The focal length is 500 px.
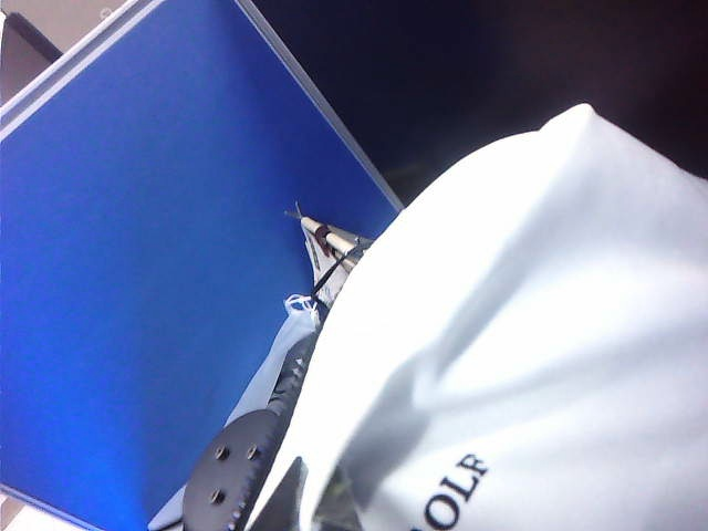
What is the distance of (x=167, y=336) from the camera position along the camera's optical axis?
2.004 ft

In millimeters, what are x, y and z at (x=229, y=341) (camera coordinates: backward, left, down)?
(-660, 171, 101)

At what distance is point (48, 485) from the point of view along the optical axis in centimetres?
53.6

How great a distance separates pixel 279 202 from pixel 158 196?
0.158 metres

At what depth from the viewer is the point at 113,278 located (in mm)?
569

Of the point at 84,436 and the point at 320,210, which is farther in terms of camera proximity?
the point at 320,210

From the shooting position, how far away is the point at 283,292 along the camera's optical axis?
0.704m

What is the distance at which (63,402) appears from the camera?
540 millimetres

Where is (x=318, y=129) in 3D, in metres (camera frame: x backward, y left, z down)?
(-0.718, 0.060, -0.191)

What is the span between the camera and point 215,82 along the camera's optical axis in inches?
24.50

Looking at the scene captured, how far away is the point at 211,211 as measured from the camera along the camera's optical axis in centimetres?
63.2

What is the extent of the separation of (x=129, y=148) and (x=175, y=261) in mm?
138

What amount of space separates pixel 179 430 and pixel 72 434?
0.393 feet

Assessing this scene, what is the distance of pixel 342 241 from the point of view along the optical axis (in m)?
0.650

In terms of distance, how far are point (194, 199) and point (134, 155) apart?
8.2 centimetres

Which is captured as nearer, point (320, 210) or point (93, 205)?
point (93, 205)

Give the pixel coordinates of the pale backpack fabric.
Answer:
(520,333)
